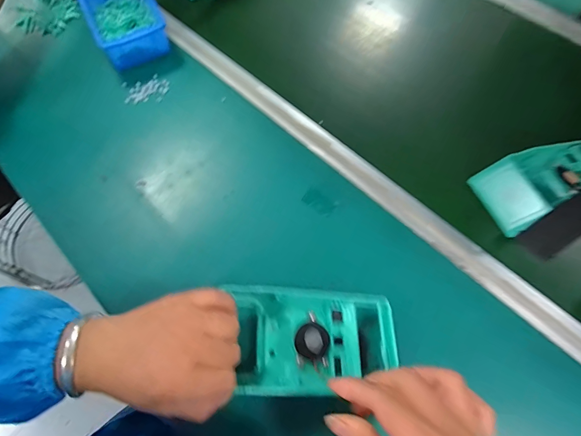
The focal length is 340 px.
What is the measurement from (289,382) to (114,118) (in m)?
0.40

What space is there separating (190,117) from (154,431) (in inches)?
14.18

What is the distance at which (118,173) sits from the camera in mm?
399

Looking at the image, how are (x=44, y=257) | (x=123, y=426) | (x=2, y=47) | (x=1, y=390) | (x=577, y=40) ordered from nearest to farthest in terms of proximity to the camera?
1. (x=1, y=390)
2. (x=123, y=426)
3. (x=2, y=47)
4. (x=577, y=40)
5. (x=44, y=257)

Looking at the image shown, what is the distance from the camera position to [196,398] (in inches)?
9.91

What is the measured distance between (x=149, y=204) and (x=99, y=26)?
0.973ft

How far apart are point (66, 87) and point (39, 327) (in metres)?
0.39

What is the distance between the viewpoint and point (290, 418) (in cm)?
31.9

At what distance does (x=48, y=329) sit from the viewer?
25.2 centimetres

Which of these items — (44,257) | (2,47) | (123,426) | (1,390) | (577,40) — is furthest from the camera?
(44,257)

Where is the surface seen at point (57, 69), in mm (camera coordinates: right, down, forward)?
(-370, -235, 486)

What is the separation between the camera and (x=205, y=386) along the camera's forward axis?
250 mm

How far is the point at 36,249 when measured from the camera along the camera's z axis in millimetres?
1039

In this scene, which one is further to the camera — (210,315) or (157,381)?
(210,315)

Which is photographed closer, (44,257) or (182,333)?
(182,333)

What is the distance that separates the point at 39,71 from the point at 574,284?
753 mm

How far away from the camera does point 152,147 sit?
41.5 centimetres

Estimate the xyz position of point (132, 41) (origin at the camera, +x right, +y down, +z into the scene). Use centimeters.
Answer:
(-22.5, -25.2, 44.3)

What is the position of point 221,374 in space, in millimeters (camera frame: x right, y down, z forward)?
(-52, 115, 254)

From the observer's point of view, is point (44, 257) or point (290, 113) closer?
point (290, 113)

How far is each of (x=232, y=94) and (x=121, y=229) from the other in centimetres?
23.2

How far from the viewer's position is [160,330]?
0.25 m

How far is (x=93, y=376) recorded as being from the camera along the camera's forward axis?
0.803 ft
